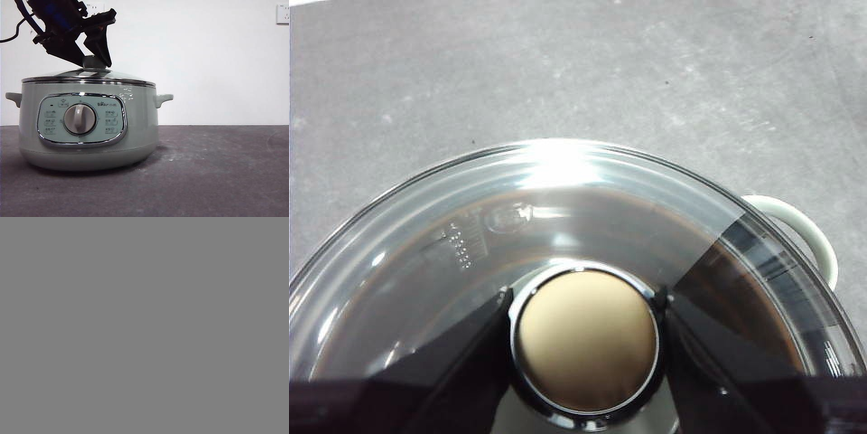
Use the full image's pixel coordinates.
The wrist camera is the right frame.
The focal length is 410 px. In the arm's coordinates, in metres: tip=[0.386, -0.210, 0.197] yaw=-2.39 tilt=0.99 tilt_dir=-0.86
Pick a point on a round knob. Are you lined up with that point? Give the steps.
Round knob: at (586, 339)
Where the gripper would land if lowered vertically: (584, 300)
Error right in the image ≈ 0.000 m
Error up in the image ≈ -0.019 m
Image right, in the arm's axes = (cos(yaw), sin(yaw)) = (cos(-2.39), sin(-2.39)) = (-0.731, -0.683)
Image up, in the arm's axes = (-sin(yaw), cos(yaw)) = (0.683, -0.731)
Move = error right × image right + error up × image up = 0.000 × (-0.731, -0.683) + (-0.019) × (0.683, -0.731) = (-0.013, 0.014) m
Goal = tip + move = (0.386, -0.210) + (-0.013, 0.014) = (0.373, -0.196) m
Distance to move = √((-0.013)² + 0.014²) = 0.019 m
Lined up (within 0.02 m)? 0.019 < 0.02, so yes
